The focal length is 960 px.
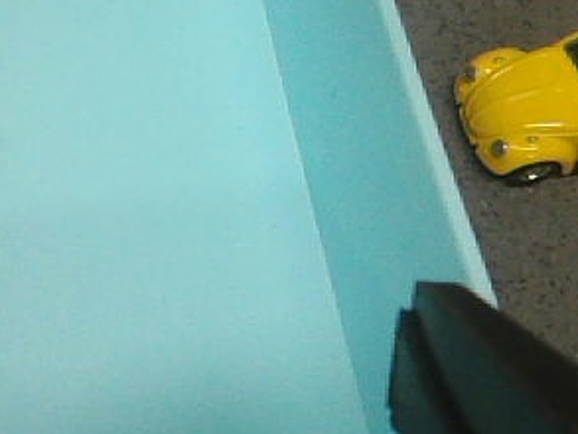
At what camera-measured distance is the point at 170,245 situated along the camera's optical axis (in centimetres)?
32.6

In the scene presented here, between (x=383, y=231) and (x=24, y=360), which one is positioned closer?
(x=383, y=231)

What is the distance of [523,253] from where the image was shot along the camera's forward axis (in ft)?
1.130

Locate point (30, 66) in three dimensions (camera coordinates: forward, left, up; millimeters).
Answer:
(349, 96, 56)

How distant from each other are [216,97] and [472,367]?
0.263m

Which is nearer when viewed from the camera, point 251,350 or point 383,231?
point 383,231

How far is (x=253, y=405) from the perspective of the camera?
0.308 metres

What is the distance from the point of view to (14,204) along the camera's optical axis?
325 millimetres

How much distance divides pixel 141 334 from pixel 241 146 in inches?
3.06

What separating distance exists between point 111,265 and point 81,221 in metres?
0.019

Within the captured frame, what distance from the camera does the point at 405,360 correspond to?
0.386 ft

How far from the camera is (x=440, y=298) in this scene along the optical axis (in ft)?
0.358

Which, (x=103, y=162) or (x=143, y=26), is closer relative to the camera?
(x=103, y=162)

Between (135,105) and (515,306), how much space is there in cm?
14.7

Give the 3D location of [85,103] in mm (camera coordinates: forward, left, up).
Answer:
(346, 74, 41)

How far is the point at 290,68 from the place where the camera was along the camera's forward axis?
34.5 centimetres

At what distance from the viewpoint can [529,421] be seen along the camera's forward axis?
9.0 centimetres

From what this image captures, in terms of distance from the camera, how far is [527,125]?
13.31 inches

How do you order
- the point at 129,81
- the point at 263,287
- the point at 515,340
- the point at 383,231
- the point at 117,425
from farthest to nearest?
the point at 129,81 > the point at 263,287 > the point at 117,425 > the point at 383,231 > the point at 515,340

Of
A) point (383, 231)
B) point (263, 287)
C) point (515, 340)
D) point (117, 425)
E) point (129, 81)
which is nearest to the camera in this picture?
point (515, 340)

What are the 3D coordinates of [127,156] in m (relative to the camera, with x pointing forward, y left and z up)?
(0.339, 0.057, 0.021)

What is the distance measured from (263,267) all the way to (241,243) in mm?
11

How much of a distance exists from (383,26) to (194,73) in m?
0.126
